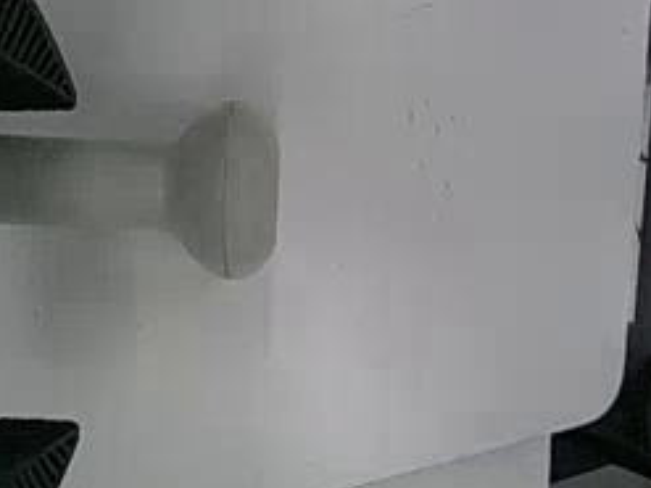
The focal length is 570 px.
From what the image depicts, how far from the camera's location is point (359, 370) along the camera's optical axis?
12.46 inches

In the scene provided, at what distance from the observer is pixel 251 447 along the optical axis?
0.28 metres

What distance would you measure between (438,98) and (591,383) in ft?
0.83

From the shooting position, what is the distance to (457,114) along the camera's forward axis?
1.124 feet

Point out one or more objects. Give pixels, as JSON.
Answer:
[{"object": "scanner", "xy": [19, 183]}]

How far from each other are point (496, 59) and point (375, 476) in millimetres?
259

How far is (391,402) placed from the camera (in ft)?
1.09

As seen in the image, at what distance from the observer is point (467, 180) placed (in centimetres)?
35.1

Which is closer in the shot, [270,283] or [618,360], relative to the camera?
[270,283]

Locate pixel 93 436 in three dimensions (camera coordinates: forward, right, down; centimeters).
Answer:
(23.9, -10.1, 8.4)

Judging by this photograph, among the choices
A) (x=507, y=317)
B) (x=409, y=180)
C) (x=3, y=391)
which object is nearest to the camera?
(x=3, y=391)

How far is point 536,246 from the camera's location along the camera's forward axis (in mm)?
390

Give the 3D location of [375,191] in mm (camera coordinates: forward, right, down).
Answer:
(314, 26, -28)

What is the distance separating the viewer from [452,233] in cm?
34.7

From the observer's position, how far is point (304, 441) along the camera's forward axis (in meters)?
0.30

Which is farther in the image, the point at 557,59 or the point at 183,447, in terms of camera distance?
the point at 557,59

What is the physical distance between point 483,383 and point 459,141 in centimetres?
15.4

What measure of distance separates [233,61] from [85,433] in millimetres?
178
